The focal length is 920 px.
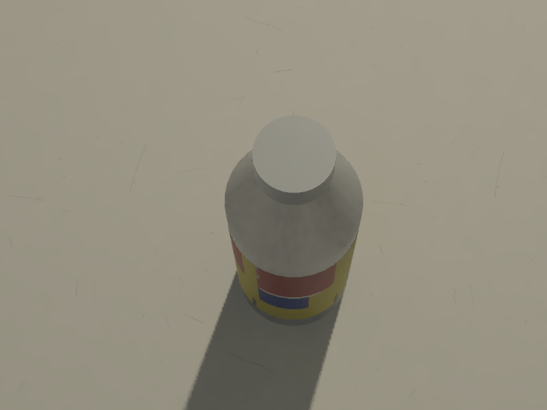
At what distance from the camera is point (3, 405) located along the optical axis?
0.459 metres

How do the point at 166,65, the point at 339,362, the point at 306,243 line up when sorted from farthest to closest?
1. the point at 166,65
2. the point at 339,362
3. the point at 306,243

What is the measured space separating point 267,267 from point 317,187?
0.062m

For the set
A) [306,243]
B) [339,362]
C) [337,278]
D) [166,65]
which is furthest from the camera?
[166,65]

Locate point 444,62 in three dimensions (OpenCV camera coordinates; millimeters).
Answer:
(97, -80, 519)

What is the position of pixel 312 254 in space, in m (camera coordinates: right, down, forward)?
(0.015, 0.019, 0.361)

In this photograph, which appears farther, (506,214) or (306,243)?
(506,214)

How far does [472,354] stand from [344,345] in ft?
0.211

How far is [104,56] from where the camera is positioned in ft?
1.720

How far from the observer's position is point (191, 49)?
0.525 meters

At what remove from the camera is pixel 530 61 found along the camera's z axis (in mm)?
519

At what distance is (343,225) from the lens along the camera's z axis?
1.183ft

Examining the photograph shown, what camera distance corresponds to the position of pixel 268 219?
35.0 centimetres

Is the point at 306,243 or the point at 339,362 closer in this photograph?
the point at 306,243

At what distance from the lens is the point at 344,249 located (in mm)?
374

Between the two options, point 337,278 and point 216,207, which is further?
point 216,207

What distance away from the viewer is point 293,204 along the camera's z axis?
335 millimetres

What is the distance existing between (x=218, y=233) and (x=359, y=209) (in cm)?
13.5

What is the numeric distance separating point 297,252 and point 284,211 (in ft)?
0.075

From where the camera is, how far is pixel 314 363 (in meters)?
0.464

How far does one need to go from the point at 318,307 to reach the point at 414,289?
0.203ft

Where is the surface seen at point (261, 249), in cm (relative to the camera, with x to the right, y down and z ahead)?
(-0.5, 1.8, 36.2)

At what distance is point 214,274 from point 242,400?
67 mm
